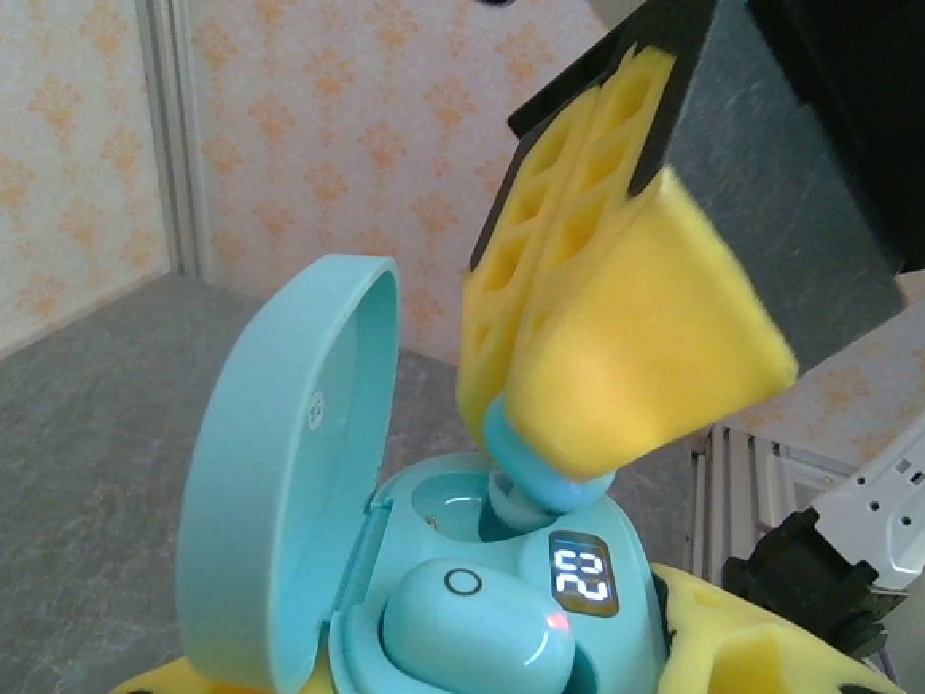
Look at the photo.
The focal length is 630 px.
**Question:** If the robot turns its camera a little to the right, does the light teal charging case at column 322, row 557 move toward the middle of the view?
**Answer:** No.

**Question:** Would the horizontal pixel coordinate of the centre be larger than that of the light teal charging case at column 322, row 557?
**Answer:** Yes.

